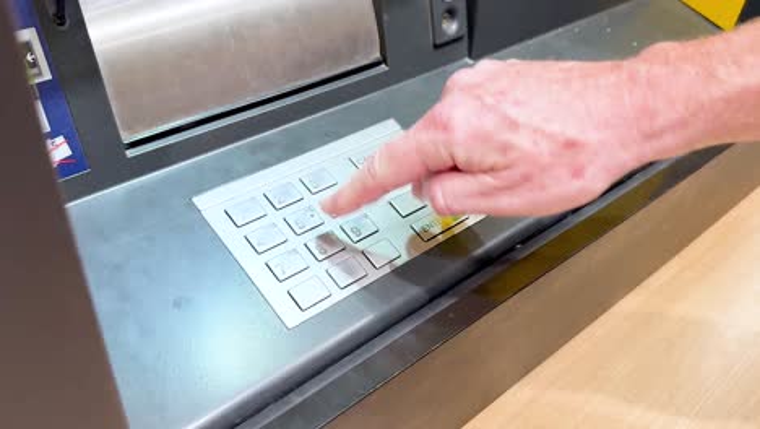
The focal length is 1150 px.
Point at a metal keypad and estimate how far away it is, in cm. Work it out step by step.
Position in the image: (314, 238)
Edge pixels: (220, 234), (479, 218)
Apparent size = sqrt((479 - 220)^2 + (234 - 218)^2) = 259 px
Physical size ≈ 14.0 cm
Depth = focal length * physical size / apparent size = 1150 * 14.0 / 259 = 62.2 cm
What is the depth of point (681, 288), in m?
0.77
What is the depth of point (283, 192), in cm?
63.1
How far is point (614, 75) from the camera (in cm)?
56.4
